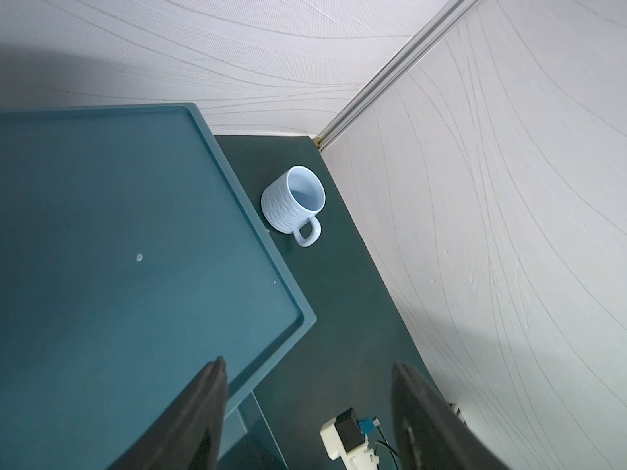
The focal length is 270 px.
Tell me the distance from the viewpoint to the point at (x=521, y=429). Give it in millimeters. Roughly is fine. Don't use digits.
Five hundred ninety-nine millimetres.
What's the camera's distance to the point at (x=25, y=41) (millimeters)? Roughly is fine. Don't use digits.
Two hundred fifty-four millimetres.
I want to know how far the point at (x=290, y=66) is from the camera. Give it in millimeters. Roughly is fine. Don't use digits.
Four hundred forty-six millimetres.
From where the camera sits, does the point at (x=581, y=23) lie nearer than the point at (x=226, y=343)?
No.
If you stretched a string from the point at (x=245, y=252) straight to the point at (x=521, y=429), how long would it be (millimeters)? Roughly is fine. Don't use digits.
Seven hundred forty-seven millimetres.
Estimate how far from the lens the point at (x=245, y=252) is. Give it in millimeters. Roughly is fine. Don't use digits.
Two hundred six millimetres.
